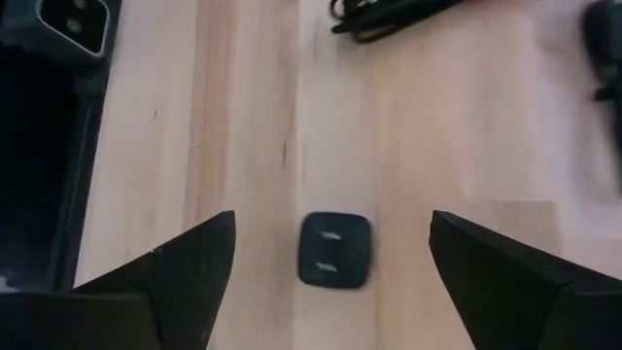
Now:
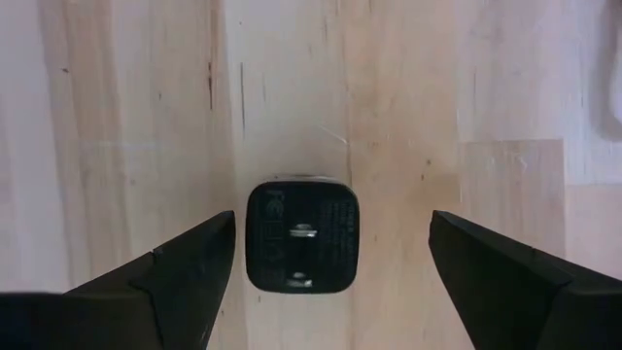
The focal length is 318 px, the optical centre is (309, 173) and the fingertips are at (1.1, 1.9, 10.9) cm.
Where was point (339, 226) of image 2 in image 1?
[359, 239]
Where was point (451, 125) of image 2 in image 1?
[455, 189]
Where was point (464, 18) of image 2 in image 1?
[462, 117]
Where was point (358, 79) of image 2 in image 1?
[383, 156]
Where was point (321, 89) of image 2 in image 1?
[358, 162]
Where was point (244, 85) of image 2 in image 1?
[306, 155]
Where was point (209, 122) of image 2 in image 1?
[281, 176]
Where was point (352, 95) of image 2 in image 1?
[380, 167]
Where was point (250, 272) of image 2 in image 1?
[300, 272]
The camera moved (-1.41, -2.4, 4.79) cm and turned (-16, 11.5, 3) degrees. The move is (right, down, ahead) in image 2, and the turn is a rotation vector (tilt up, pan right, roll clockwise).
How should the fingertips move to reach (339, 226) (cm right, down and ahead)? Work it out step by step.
Same point in image 1: (359, 239)
Lens distortion: small
Without the rotation = (359, 239) rotated by (16, -11.5, -3) degrees = (295, 148)
Shift in y = 148 - 226 = -78 px
Pixels from centre = 148 - 173 = -25 px
Depth = (focal length × move down - pixels from centre × move ahead) / shift = (318 × (-2.4) - (-25) × 4.79) / (-78) = (-763.2 - (-119.75)) / (-78) = -643.45 / (-78) = 8.2 cm
Right of the camera = (x - centre x) × depth / focal length = (339 - 309) × 8.2 / 318 = 0.8 cm
Down from the camera = (y - centre y) × depth / focal length = (226 - 173) × 8.2 / 318 = 1.4 cm
Offset = (right, down, depth) - fingertips = (0.8, 1.4, 8.2) - (1.1, 1.9, 10.9) = (-0.3, -0.5, -2.7) cm
Is that point where the fingertips would close? maybe
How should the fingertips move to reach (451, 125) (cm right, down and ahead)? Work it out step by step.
Same point in image 1: (455, 189)
Lens distortion: small
Without the rotation = (455, 189) rotated by (16, -11.5, -3) degrees = (384, 95)
Shift in x = 384 - 451 = -67 px
Pixels from centre = 384 - 309 = 75 px
Depth = (focal length × move right - pixels from centre × move ahead) / shift = (318 × (-1.41) - 75 × 4.79) / (-67) = (-448.38 - 359.25) / (-67) = -807.63 / (-67) = 12.1 cm
Right of the camera = (x - centre x) × depth / focal length = (451 - 309) × 12.1 / 318 = 5.4 cm
Down from the camera = (y - centre y) × depth / focal length = (125 - 173) × 12.1 / 318 = -1.8 cm
Offset = (right, down, depth) - fingertips = (5.4, -1.8, 12.1) - (1.1, 1.9, 10.9) = (4.3, -3.7, 1.2) cm
Is that point where the fingertips would close? no
